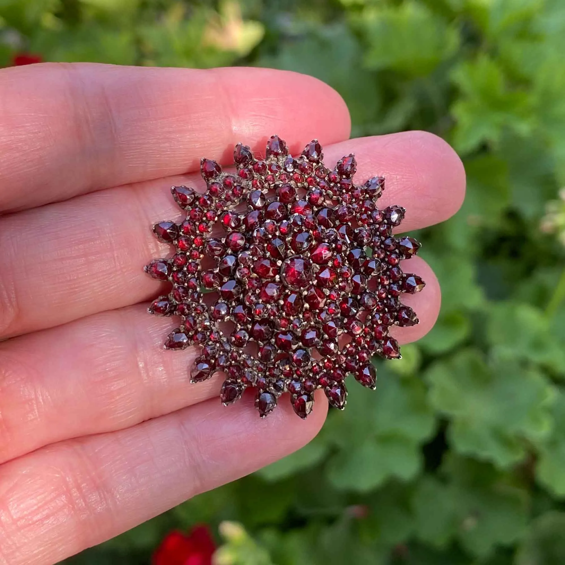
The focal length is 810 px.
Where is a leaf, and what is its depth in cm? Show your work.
Position in the image: (490, 405)
Edges: (429, 368), (543, 436)
Size in pixels = √((543 − 429)² + (436 − 368)²) = 133 px
Physical size ≈ 4.8 cm
Distance = focal length × physical size ÷ size in pixels = 810 × 4.8 ÷ 133 = 29.2 cm
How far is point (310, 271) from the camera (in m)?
0.227
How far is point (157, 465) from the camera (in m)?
0.234
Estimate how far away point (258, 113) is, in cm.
24.1
